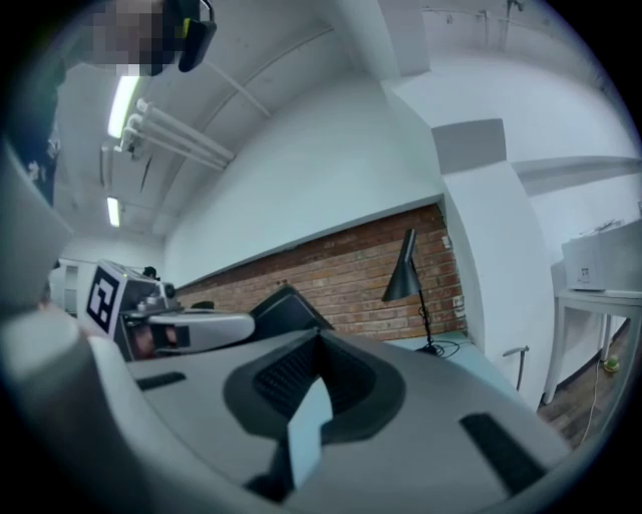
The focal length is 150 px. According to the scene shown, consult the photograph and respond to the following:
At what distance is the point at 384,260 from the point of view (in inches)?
30.38

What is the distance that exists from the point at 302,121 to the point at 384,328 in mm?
1620

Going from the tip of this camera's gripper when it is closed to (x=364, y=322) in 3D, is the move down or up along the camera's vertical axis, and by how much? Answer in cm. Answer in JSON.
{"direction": "down", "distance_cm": 30.7}

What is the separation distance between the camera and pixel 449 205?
535mm

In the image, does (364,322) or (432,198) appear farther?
(364,322)

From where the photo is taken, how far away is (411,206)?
25.89 inches

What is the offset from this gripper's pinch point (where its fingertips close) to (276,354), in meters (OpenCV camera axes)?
(-0.017, -0.002, -0.038)

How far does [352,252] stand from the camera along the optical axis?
85.7 cm

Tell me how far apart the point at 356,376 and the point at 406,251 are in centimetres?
54.4

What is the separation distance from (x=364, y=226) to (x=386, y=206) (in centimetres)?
19.5

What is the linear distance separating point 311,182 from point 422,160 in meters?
0.636

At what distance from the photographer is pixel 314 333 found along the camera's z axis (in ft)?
0.341

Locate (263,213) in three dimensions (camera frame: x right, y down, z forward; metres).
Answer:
(-0.436, -0.321, 1.040)

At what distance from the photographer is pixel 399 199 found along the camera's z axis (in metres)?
0.643

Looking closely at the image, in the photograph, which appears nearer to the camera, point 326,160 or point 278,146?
point 326,160

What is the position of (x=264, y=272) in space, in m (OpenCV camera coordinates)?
(-0.466, 0.122, 1.155)

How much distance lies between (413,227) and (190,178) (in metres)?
3.022

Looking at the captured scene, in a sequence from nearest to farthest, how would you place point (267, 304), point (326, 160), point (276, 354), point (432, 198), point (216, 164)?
1. point (276, 354)
2. point (267, 304)
3. point (432, 198)
4. point (326, 160)
5. point (216, 164)

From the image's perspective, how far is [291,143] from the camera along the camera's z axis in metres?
1.022

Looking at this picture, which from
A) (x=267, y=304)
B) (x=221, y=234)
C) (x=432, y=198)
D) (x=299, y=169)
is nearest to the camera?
(x=267, y=304)

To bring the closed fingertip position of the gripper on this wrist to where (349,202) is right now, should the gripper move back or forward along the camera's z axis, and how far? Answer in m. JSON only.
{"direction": "forward", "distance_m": 0.647}

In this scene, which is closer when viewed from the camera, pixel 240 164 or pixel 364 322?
pixel 364 322

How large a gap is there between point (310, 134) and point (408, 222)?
94.7cm

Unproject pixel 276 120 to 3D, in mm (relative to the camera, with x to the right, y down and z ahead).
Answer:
(-476, -1396, 1198)

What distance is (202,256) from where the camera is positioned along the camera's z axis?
147.2 cm

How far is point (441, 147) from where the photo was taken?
0.437 metres

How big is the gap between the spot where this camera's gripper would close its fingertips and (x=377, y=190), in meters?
0.758
